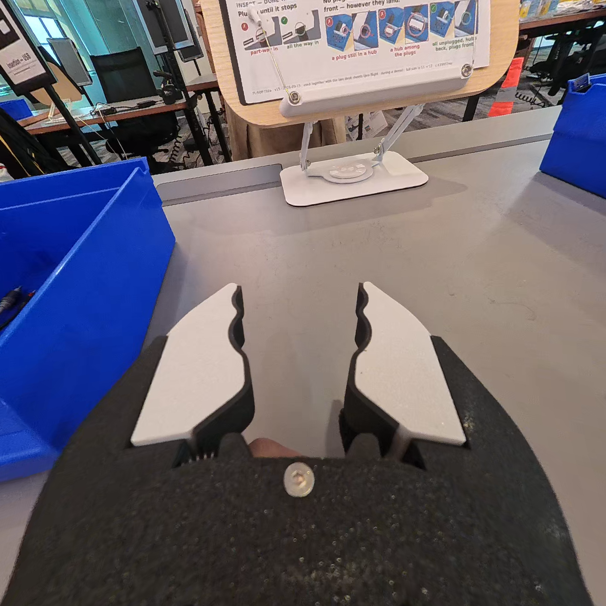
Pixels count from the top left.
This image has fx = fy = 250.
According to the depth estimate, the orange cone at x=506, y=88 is 131.1 centimetres from the camera.
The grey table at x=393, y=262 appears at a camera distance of 27.4 centimetres.
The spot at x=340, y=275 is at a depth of 26.9 centimetres.
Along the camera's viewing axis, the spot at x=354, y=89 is 26.8 centimetres out.
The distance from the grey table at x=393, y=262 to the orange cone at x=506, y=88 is 176.2 centimetres.
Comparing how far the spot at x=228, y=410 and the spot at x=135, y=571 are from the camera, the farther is the spot at x=228, y=410.
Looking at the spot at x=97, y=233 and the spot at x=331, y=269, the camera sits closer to the spot at x=97, y=233.
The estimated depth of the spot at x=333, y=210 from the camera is 36.7 centimetres.
